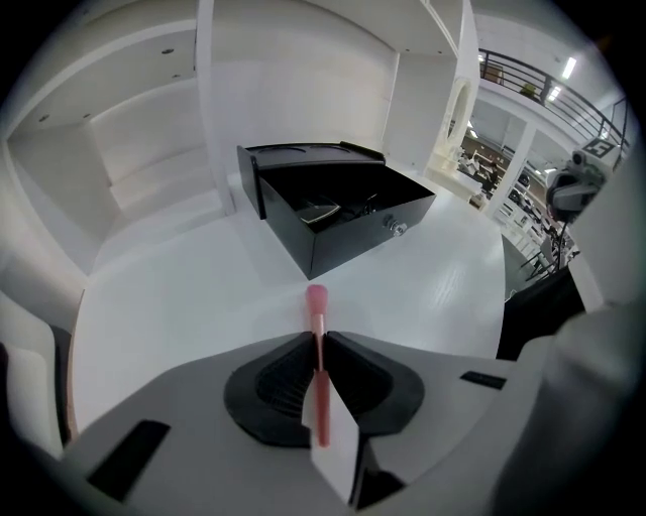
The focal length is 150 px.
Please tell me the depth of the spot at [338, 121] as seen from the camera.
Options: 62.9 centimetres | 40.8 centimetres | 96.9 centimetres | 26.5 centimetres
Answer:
40.8 centimetres
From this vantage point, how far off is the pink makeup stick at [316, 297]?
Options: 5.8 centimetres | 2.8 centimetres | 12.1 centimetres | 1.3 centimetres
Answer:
12.1 centimetres
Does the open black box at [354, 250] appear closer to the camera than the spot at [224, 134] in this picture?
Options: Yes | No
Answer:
Yes
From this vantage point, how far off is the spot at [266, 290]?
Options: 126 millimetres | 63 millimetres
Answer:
126 millimetres
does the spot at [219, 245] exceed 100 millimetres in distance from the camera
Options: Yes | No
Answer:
Yes
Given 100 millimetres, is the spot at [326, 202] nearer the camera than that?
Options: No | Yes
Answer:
No
